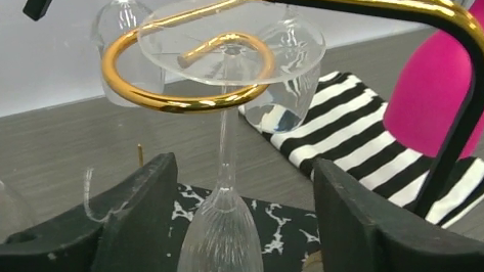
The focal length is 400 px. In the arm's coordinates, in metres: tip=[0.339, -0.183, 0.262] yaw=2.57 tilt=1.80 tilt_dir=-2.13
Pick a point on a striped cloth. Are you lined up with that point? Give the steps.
Striped cloth: at (342, 130)
Where the gripper would land if it went straight down: (243, 164)
Offset right in the picture ≈ 0.142 m
Offset up in the picture ≈ 0.310 m
Picture right, in the arm's axes = (cos(yaw), sin(yaw)) = (cos(2.57), sin(2.57)) = (-0.841, 0.541)
Picture up, in the arm's axes = (-sin(yaw), cos(yaw)) = (-0.541, -0.841)
Move = offset right * picture right + offset up * picture up = 0.142 * (-0.841, 0.541) + 0.310 * (-0.541, -0.841) = (-0.287, -0.184) m
New position = tip + move = (0.339, -0.183) + (-0.287, -0.184) = (0.052, -0.367) m
Distance to move = sqrt((-0.287)^2 + (-0.184)^2) = 0.341 m
Lined up (within 0.02 m)? 0.341 >= 0.02, so no
